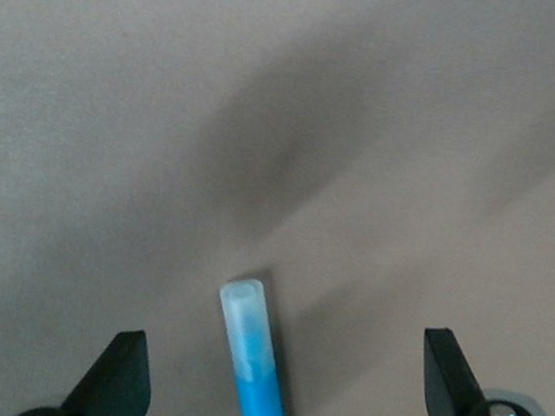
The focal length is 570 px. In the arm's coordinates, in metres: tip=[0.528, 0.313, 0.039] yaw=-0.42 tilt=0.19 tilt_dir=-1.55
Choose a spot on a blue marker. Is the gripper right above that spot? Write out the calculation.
Blue marker: pixel (243, 297)
Where the gripper would land: (282, 271)
Offset right in the picture ≈ -0.015 m
Offset up in the picture ≈ -0.007 m
Picture right, in the arm's axes = (cos(yaw), sin(yaw)) = (cos(-0.42), sin(-0.42)) = (0.913, -0.408)
Picture up, in the arm's axes = (-sin(yaw), cos(yaw)) = (0.408, 0.913)
Move = offset right × picture right + offset up × picture up = -0.015 × (0.913, -0.408) + (-0.007) × (0.408, 0.913) = (-0.017, 0.000) m
New position = tip + move = (0.528, 0.313) + (-0.017, 0.000) = (0.511, 0.313) m
Length of the move = √((-0.017)² + 0.000²) = 0.017 m
Lined up (within 0.02 m)? 0.017 < 0.02, so yes
